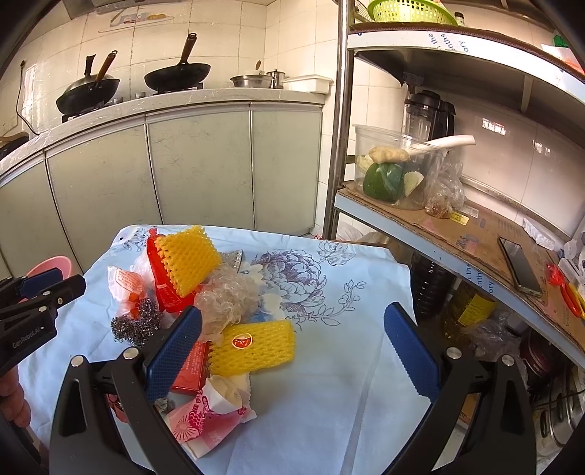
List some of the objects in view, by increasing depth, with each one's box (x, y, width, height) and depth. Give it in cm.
1. pink plastic wrapper: [167, 375, 89, 84], 11.7 cm
2. red box: [170, 342, 40, 53], 16.1 cm
3. yellow foam fruit net: [208, 320, 87, 57], 17.7 cm
4. yellow foam fruit net: [155, 226, 66, 72], 20.8 cm
5. crumpled clear plastic bag: [194, 265, 66, 79], 21.2 cm
6. red plastic packaging: [146, 228, 51, 85], 21.3 cm
7. crumpled clear plastic bag: [129, 248, 26, 50], 25.1 cm
8. crumpled clear plastic bag: [425, 151, 40, 67], 42.1 cm
9. clear plastic container: [354, 125, 92, 85], 42.4 cm
10. green vegetable: [363, 163, 40, 40], 43.4 cm
11. black blender: [403, 90, 52, 52], 46.9 cm
12. black wok: [144, 33, 67, 59], 65.9 cm

